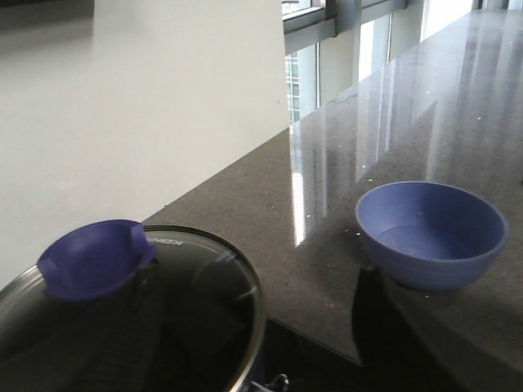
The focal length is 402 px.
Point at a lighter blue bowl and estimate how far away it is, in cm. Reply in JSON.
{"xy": [432, 234], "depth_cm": 49.2}
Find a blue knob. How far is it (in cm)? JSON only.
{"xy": [94, 258], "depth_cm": 23.5}
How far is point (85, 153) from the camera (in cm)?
48.5
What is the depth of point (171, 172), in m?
0.61
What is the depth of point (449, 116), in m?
0.84
